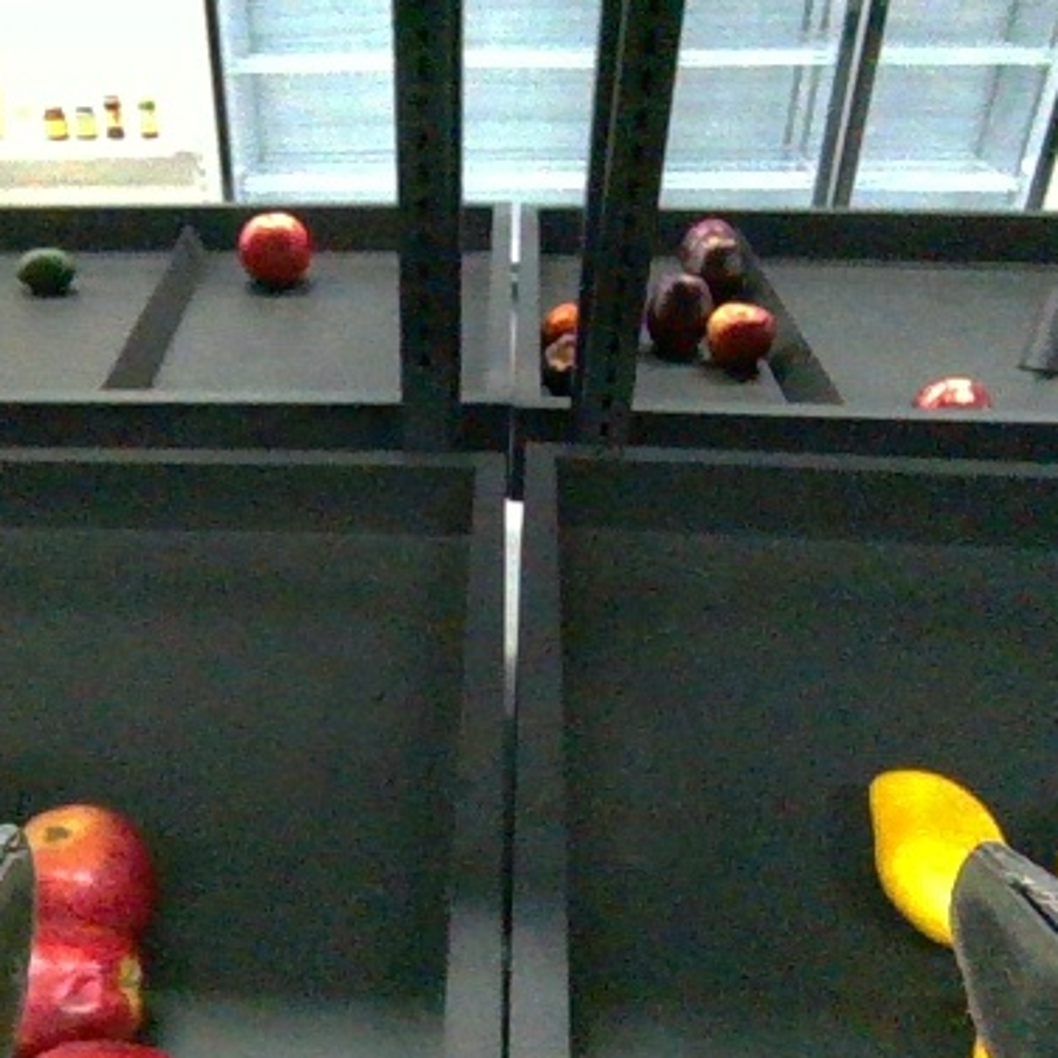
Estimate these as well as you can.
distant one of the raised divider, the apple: apple
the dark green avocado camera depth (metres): 1.49
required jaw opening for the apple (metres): 0.10
